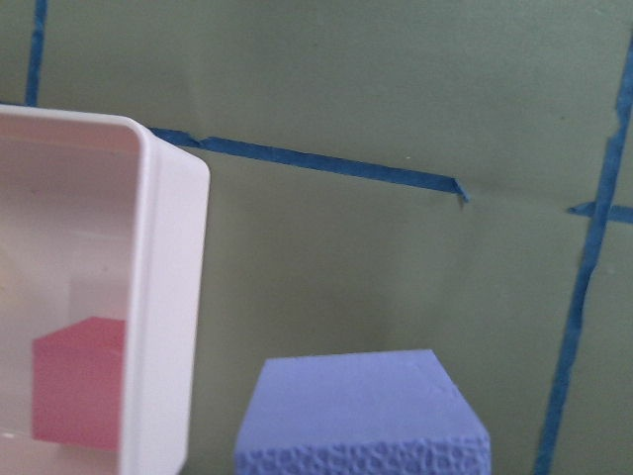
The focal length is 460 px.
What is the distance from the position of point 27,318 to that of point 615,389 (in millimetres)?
413

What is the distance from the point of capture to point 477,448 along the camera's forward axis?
4.30 inches

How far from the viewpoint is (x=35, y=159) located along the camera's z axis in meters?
0.33

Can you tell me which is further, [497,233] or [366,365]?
[497,233]

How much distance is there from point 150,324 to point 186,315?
60 millimetres

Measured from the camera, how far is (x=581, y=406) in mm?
293

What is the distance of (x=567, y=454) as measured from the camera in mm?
296

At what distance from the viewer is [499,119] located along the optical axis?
289mm

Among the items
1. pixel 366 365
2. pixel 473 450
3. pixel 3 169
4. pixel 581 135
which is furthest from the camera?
pixel 3 169

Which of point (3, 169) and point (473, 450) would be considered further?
point (3, 169)

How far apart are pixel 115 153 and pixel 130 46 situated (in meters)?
0.08

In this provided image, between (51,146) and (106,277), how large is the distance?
10.2 centimetres

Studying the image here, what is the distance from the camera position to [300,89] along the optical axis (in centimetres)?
30.5

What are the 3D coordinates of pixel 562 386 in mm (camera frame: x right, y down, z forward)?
(158, 97, 294)

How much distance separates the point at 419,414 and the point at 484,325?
19.3 centimetres

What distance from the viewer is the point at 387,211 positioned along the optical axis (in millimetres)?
302

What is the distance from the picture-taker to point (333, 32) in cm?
30.0

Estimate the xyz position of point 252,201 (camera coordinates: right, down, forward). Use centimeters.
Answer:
(-4.5, -2.4, 31.5)

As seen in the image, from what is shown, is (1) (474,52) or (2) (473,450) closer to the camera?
(2) (473,450)

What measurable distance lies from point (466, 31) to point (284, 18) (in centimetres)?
11.8

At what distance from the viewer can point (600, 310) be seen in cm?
28.8

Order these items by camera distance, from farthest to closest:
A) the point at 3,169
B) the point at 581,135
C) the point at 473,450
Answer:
the point at 3,169
the point at 581,135
the point at 473,450

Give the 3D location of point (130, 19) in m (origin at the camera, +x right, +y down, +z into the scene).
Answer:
(-0.131, -0.151, 0.319)
